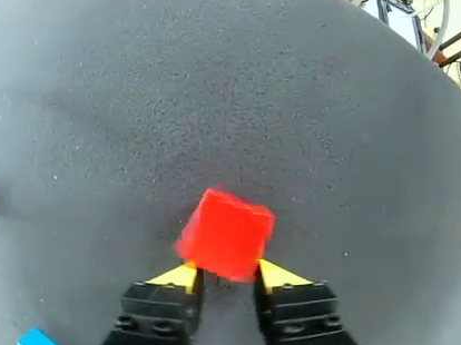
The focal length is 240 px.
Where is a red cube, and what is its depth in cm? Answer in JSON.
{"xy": [225, 235], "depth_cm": 8.8}
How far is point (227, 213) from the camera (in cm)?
8.9
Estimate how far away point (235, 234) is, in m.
0.087
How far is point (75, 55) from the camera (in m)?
0.123
